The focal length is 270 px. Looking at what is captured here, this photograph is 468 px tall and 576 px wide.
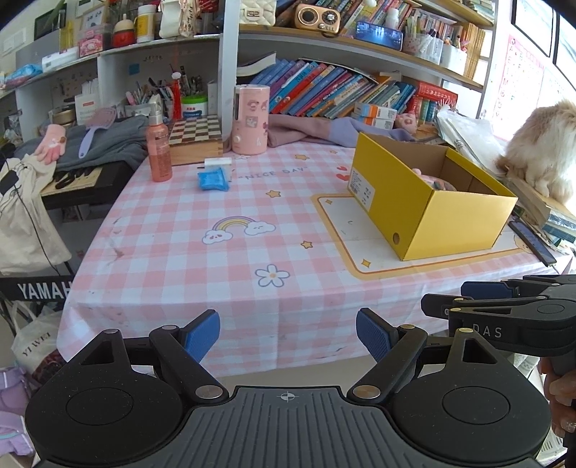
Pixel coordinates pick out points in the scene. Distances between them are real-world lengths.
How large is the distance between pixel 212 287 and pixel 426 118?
1062 millimetres

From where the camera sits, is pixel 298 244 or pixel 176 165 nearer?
pixel 298 244

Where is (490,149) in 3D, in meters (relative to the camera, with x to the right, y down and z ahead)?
(0.675, -0.331, 0.668)

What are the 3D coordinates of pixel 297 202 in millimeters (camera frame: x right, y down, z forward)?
(14, -77, 448)

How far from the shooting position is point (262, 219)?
40.1cm

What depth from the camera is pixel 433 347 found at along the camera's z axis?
8.2 cm

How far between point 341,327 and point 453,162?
1.397ft

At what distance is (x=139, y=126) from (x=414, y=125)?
831mm

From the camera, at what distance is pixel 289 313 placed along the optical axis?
0.31 m

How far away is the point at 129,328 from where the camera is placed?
28.1cm

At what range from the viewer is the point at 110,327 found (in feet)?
0.90

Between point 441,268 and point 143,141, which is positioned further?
point 143,141

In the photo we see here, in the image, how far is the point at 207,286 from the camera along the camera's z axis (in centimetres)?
29.2

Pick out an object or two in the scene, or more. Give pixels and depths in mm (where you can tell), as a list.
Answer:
- fluffy cat (544, 151)
- pink cylinder (251, 121): 541 mm
- pink spray bottle (158, 151): 429 mm
- chessboard box (194, 139): 534 mm
- dark phone (532, 241)
- small white box (218, 162): 455 mm

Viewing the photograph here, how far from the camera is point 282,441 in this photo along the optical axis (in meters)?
0.04

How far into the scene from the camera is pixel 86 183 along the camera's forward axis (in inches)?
17.21

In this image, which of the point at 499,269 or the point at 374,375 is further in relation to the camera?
the point at 499,269

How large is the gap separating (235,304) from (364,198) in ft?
0.95
